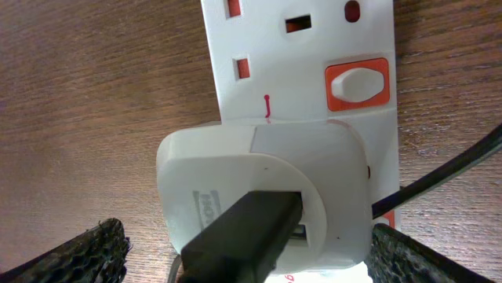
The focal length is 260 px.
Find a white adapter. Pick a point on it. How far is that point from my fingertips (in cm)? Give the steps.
Where the fingertips would meet: pixel (248, 234), depth: about 9.5 cm
White adapter: pixel (303, 137), depth: about 6.7 cm
Ahead = object depth - fingertip depth = 6.7 - 9.5 = -2.8 cm
Right of the fingertips: about 1.5 cm
Down from the fingertips: about -3.6 cm
Straight-line distance = sqrt(ahead^2 + right^2 + down^2) = sqrt((-2.8)^2 + 1.5^2 + (-3.6)^2) = 4.8 cm
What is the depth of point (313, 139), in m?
0.066
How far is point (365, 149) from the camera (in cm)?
8.9
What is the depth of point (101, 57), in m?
0.150
